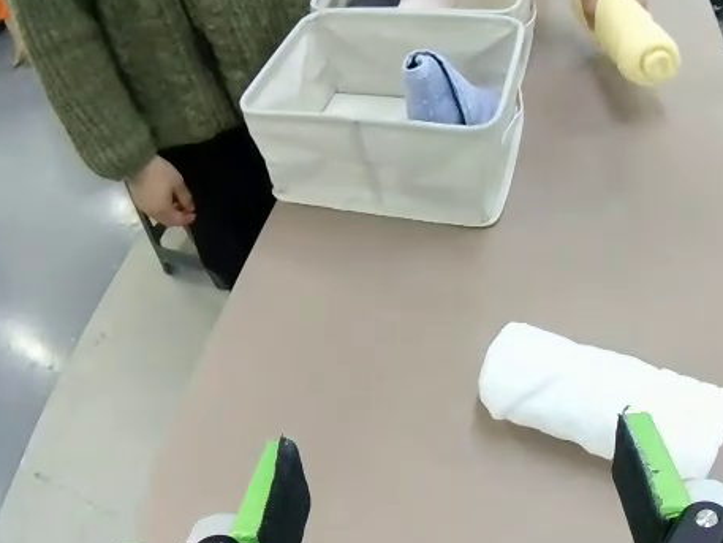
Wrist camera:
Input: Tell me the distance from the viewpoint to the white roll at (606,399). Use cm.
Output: approx. 41.0 centimetres
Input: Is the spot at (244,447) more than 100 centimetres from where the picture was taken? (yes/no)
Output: no
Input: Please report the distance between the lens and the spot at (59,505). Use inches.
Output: approx. 55.2 inches
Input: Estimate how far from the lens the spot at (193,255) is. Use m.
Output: approx. 1.838 metres
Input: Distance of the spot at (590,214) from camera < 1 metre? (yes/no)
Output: yes
